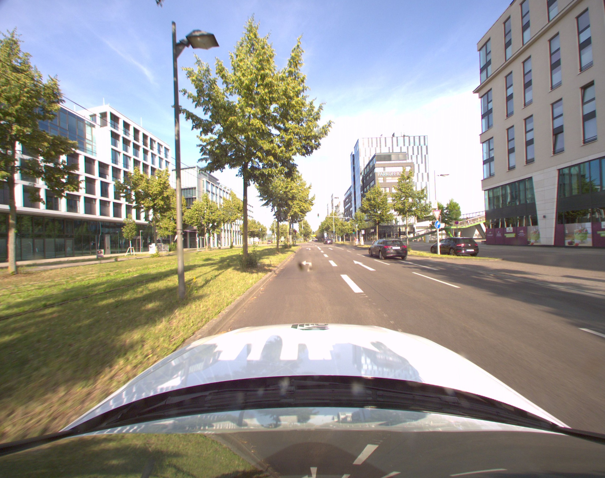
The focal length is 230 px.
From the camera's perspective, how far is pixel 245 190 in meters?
10.6

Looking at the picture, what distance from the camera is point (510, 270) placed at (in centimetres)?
983

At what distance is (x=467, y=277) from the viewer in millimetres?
8413

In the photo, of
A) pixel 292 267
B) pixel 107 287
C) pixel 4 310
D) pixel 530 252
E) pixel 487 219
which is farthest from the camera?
pixel 487 219

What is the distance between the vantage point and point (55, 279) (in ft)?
32.6

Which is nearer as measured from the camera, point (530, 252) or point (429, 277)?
point (429, 277)

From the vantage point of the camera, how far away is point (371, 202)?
2901cm

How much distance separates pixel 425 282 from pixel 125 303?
27.8 feet

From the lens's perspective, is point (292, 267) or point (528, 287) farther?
point (292, 267)

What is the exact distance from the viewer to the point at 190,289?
5.86 meters

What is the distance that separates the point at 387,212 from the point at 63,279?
29.0m

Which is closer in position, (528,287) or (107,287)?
(528,287)

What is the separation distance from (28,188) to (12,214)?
30910mm

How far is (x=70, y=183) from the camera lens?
13.4 m

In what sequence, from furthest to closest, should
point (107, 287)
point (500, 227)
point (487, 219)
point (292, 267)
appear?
point (487, 219)
point (500, 227)
point (292, 267)
point (107, 287)

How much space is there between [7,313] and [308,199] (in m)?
27.8

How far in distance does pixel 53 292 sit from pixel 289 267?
8.52 m

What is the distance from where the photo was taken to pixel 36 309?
5.22 m

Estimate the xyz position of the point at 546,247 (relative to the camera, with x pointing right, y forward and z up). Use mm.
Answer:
(21604, 20381, -901)

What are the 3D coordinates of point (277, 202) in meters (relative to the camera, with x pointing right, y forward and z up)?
(-2.40, 18.36, 2.77)

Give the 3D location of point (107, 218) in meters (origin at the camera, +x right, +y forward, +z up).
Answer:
(-36.82, 41.72, 3.56)

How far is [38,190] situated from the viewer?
11988mm

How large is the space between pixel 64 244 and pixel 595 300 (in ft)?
182
